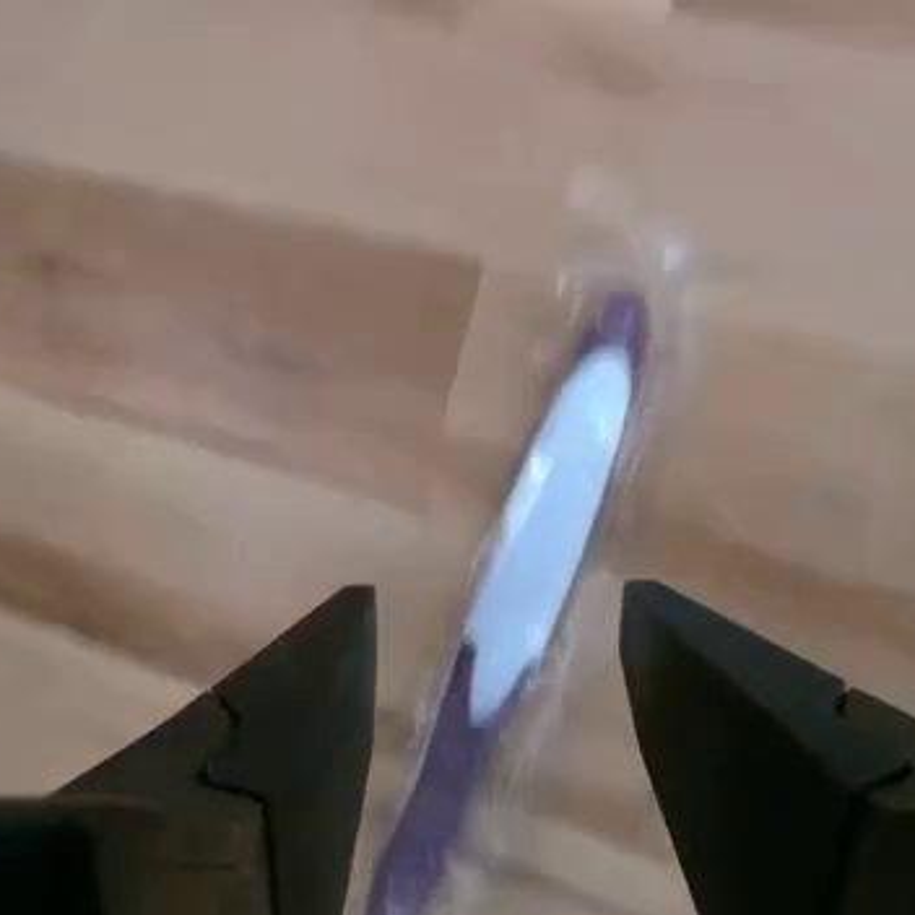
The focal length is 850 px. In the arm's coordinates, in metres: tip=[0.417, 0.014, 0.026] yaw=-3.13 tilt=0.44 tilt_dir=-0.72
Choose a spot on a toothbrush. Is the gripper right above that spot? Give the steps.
Toothbrush: pixel (557, 495)
Where the gripper would land: (554, 572)
Offset right in the picture ≈ 0.000 m
Offset up in the picture ≈ 0.013 m
Picture right, in the arm's axes = (cos(yaw), sin(yaw)) = (cos(-3.13), sin(-3.13)) = (-1.000, -0.012)
Picture up, in the arm's axes = (-sin(yaw), cos(yaw)) = (0.012, -1.000)
Move = offset right * picture right + offset up * picture up = 0.000 * (-1.000, -0.012) + 0.013 * (0.012, -1.000) = (0.000, -0.013) m
Goal = tip + move = (0.417, 0.014) + (0.000, -0.013) = (0.417, 0.001) m
Distance to move = sqrt(0.000^2 + (-0.013)^2) = 0.013 m
Lined up (within 0.02 m)? 0.013 < 0.02, so yes
